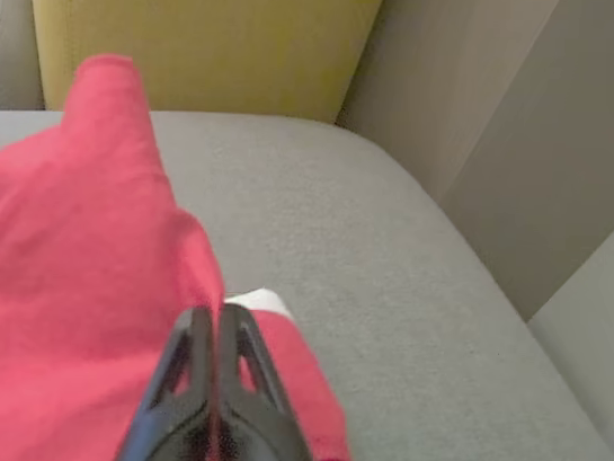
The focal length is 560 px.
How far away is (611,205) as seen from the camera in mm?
548

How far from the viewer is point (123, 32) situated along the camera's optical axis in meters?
0.442

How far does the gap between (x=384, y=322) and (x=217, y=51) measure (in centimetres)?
28.0

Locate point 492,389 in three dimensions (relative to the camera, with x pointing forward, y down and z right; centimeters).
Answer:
(33.0, 8.8, 10.0)

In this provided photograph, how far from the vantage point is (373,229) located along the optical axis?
0.408 meters

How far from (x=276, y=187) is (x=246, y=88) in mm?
153

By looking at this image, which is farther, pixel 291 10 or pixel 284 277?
pixel 291 10

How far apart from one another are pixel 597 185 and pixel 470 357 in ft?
0.855

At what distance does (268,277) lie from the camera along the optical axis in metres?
0.332

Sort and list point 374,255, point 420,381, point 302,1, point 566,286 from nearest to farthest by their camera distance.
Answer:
point 420,381, point 374,255, point 302,1, point 566,286

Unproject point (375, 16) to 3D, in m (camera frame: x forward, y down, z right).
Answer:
(0.512, -0.189, 0.060)

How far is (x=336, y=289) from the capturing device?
348 mm

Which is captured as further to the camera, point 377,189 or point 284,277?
point 377,189

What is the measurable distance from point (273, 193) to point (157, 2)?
185mm

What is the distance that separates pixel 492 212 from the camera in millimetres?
508

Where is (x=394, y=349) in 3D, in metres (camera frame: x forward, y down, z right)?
(0.328, 0.067, 0.048)

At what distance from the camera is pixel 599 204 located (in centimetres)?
54.1

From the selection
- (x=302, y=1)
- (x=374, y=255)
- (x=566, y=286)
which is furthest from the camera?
(x=566, y=286)

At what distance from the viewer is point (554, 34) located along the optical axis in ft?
1.301

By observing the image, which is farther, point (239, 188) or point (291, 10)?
point (291, 10)

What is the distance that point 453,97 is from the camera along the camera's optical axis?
0.459m

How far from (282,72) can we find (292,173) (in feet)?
0.443

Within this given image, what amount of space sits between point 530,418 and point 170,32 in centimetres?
37.5
